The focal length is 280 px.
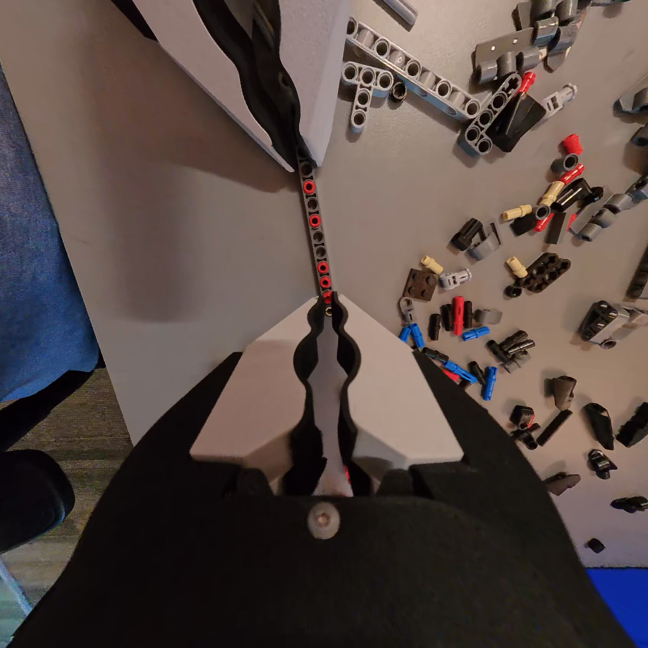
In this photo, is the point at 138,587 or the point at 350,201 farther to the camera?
the point at 350,201

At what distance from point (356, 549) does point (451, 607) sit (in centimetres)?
1.5

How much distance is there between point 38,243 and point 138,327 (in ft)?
0.20

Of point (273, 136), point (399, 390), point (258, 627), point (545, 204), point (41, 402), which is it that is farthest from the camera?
point (41, 402)

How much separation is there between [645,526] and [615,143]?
0.29 m

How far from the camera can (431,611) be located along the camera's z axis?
40 mm

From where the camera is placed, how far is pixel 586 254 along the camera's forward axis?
0.16 meters

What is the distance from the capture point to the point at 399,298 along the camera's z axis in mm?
167

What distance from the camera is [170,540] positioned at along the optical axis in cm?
4.7

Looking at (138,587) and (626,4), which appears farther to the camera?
(626,4)

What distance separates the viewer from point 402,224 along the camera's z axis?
0.503 feet

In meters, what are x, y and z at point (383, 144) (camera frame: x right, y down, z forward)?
(0.030, -0.090, 0.141)

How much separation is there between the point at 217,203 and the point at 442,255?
12.6 centimetres

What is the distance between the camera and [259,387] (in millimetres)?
81

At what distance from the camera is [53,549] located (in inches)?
55.00

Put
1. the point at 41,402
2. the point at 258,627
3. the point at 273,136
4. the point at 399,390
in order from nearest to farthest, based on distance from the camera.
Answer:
the point at 258,627
the point at 399,390
the point at 273,136
the point at 41,402

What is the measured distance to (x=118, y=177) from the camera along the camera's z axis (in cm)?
14.8

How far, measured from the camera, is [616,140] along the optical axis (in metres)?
0.14

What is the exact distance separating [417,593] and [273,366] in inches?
2.41

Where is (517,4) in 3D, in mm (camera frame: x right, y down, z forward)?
(84, -139, 122)

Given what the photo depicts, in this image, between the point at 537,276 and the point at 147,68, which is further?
the point at 537,276

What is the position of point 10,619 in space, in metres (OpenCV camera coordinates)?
(-1.765, 1.657, 1.611)

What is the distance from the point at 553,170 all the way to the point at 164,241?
20.9cm
